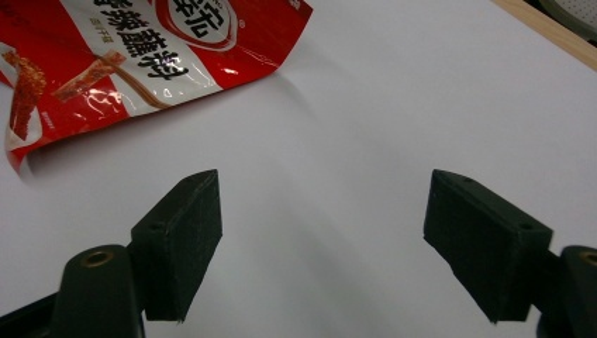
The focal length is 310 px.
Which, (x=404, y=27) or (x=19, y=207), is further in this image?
(x=404, y=27)

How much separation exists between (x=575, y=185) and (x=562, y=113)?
0.07 m

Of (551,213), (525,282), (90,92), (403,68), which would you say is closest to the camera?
(525,282)

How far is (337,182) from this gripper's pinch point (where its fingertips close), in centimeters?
7.4

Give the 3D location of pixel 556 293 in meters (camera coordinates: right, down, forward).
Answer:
(0.054, 0.026, 0.064)

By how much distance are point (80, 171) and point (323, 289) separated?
5.67 inches

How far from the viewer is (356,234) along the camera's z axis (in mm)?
170

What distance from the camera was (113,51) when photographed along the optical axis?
0.19m

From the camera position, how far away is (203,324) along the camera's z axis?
0.451 feet

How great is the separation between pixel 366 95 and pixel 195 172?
132mm

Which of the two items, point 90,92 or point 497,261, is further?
point 90,92

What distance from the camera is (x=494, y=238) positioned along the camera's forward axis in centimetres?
7.3

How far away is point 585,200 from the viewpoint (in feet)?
0.67

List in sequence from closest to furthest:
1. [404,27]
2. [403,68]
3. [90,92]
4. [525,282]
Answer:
[525,282]
[90,92]
[403,68]
[404,27]

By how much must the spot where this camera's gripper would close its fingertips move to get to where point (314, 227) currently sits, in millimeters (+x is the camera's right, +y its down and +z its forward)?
(0, 26, 56)

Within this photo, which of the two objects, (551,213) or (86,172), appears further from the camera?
(551,213)

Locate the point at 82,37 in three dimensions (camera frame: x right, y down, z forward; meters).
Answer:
(-0.136, -0.083, 0.191)

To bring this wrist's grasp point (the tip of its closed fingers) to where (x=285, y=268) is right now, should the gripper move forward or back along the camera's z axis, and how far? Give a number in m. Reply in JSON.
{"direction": "forward", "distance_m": 0.043}

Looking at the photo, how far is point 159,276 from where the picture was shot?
0.07 meters

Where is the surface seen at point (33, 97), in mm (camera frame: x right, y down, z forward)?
(-143, -38, 164)

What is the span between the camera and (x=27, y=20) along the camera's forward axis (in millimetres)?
188

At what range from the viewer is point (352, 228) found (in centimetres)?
17.1

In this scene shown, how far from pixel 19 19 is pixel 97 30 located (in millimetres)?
41

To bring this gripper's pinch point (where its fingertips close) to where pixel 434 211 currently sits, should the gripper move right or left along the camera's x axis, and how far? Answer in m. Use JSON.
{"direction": "right", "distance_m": 0.034}

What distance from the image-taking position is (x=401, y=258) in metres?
0.17

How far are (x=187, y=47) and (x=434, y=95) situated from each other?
18.4cm
